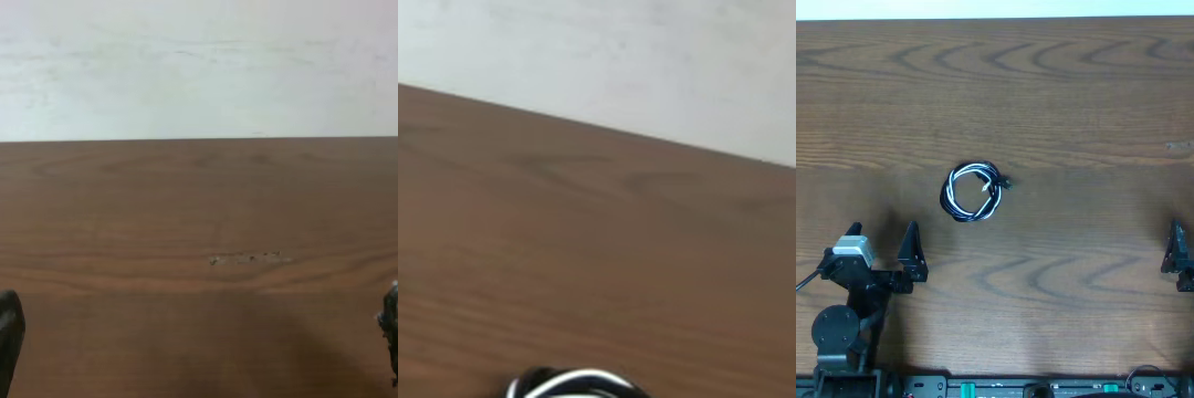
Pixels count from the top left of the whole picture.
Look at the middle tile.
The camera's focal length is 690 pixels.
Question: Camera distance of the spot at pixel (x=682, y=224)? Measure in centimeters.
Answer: 55.0

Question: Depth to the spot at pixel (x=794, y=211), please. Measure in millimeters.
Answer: 649

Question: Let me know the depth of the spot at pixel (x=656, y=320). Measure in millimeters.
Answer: 431

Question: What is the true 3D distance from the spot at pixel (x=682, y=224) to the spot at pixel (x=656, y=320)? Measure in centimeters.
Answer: 13.3

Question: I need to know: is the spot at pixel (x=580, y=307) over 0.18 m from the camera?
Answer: yes

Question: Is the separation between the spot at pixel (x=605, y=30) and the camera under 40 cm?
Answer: no

